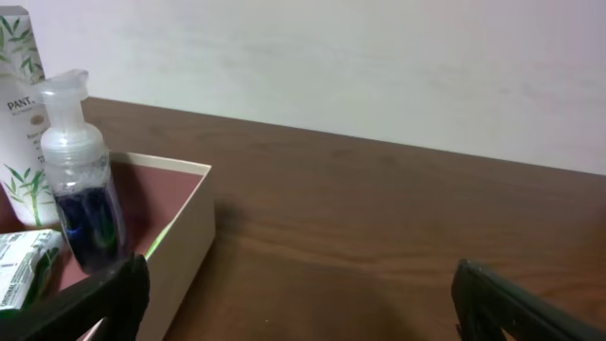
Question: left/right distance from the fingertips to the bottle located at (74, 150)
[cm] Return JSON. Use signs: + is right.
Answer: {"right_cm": -17.4}

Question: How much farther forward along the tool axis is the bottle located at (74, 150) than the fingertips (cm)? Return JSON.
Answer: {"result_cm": 14.6}

